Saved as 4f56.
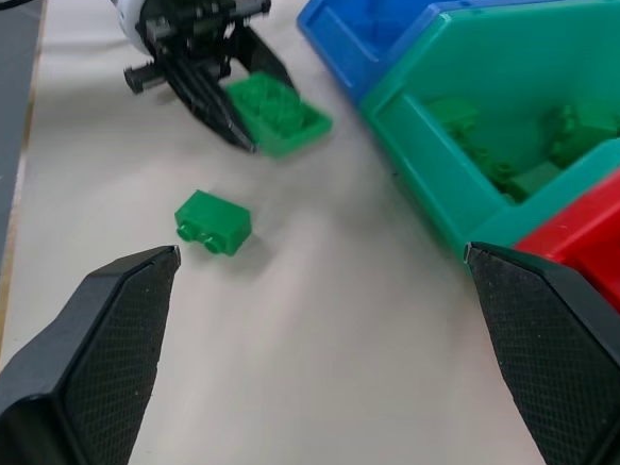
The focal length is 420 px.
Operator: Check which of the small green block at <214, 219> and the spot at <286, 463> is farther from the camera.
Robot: small green block at <214, 219>
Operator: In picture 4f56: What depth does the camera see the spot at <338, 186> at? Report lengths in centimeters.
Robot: 24.5
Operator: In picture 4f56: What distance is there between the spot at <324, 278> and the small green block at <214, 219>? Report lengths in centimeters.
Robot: 6.0
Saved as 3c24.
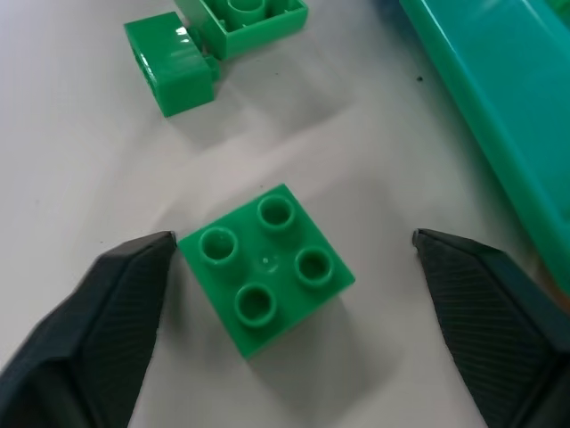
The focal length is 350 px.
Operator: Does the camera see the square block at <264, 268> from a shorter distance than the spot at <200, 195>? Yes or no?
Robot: Yes
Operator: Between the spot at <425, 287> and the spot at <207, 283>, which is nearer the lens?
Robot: spot at <207, 283>
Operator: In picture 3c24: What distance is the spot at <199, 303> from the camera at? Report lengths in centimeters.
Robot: 9.8
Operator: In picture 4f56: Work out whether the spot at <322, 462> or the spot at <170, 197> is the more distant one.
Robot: spot at <170, 197>
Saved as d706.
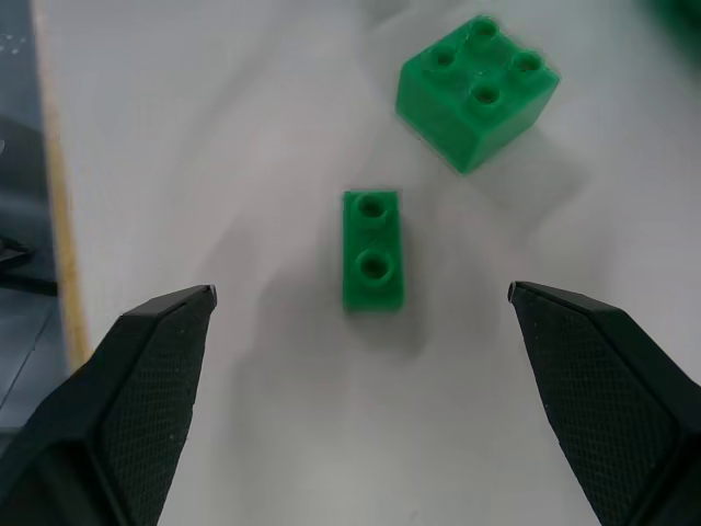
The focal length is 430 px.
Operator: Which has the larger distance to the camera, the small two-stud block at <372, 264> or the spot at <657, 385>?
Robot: small two-stud block at <372, 264>
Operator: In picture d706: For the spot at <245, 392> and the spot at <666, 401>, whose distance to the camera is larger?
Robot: spot at <245, 392>
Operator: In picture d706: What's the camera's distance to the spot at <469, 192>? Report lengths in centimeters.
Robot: 13.2
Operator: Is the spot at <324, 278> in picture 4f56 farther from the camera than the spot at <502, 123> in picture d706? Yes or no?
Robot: Yes
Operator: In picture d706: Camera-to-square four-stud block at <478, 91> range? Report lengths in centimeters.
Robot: 12.0
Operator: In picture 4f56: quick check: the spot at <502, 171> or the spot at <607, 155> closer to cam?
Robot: spot at <607, 155>
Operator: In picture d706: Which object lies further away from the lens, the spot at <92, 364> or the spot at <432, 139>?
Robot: spot at <432, 139>
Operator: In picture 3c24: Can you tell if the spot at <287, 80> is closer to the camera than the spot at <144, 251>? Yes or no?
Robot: No
